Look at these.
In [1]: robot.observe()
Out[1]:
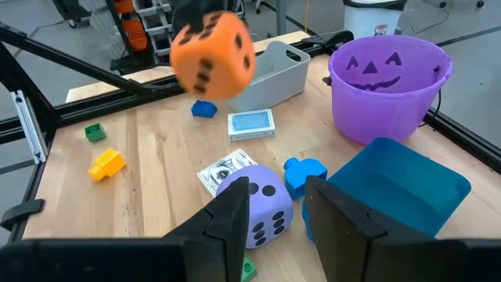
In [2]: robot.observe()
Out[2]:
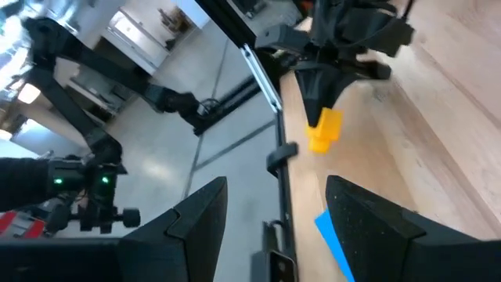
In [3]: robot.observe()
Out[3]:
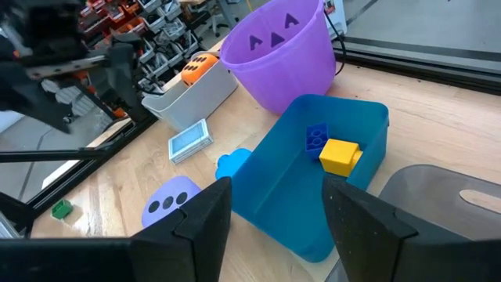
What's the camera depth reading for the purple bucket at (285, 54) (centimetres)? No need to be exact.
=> 33
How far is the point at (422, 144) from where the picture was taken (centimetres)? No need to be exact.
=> 29
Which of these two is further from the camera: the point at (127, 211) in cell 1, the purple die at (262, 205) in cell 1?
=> point at (127, 211) in cell 1
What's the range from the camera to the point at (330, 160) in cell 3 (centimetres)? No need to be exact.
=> 30
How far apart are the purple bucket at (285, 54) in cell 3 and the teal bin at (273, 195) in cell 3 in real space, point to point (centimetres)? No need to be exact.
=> 19
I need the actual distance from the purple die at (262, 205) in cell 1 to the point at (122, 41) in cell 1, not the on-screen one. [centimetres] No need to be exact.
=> 273
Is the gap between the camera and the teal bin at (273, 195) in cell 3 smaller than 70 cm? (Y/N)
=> Y
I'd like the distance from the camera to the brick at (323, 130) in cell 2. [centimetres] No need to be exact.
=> 32
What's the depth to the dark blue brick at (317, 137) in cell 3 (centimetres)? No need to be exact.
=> 35
